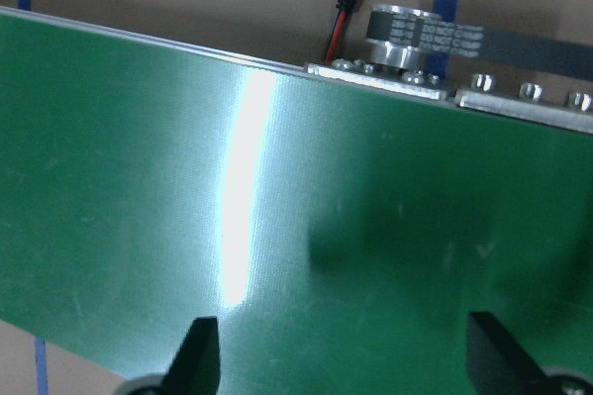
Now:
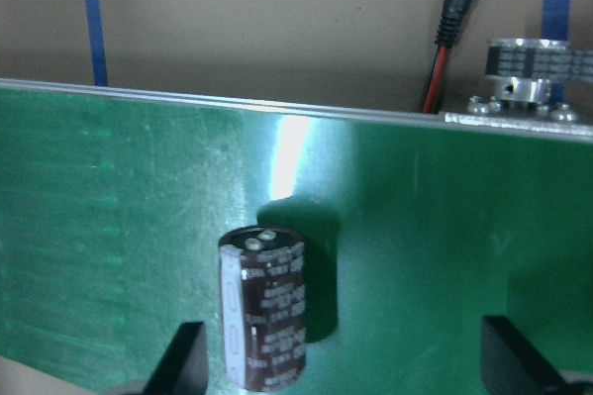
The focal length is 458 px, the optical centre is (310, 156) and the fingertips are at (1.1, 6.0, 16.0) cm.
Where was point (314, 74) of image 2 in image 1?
[224, 24]
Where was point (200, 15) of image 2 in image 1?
out of view
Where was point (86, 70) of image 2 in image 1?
out of view
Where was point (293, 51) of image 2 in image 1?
out of view
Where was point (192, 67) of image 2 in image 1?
[112, 3]
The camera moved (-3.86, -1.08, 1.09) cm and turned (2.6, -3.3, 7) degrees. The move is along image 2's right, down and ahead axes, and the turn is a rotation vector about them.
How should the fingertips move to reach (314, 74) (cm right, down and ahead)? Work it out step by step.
In image 1: (224, 24)
Lens distortion: small
Corrected for the turn = (224, 24) rotated by (-2.6, 3.3, -7) degrees = (238, 57)
Parallax in x = 238 - 314 = -76 px
Pixels from centre = 238 - 310 = -72 px
Depth = (focal length * move right - pixels from centre * move ahead) / parallax = (458 * (-3.86) - (-72) * 1.09) / (-76) = (-1767.88 - (-78.48)) / (-76) = -1689.4 / (-76) = 22.2 cm
Right of the camera = (x - centre x) * depth / focal length = (314 - 310) * 22.2 / 458 = 0.2 cm
Down from the camera = (y - centre y) * depth / focal length = (74 - 156) * 22.2 / 458 = -4.0 cm
From the fingertips = (right, down, depth) - fingertips = (0.2, -4.0, 22.2) - (1.1, 6.0, 16.0) = (-0.9, -10.0, 6.2) cm
If I closed now, would that point be between the fingertips? no
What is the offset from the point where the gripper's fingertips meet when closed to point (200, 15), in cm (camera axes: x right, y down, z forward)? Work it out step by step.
In image 1: out of view, so can't triangulate
Depth ≈ 24.5 cm
Right of the camera = (x - centre x) * depth / focal length = (200 - 310) * 24.5 / 458 = -5.9 cm
Down from the camera = (y - centre y) * depth / focal length = (15 - 156) * 24.5 / 458 = -7.5 cm
From the fingertips = (right, down, depth) - fingertips = (-5.9, -7.5, 24.5) - (1.1, 6.0, 16.0) = (-7.0, -13.5, 8.5) cm
If I closed now, would that point be between the fingertips? no
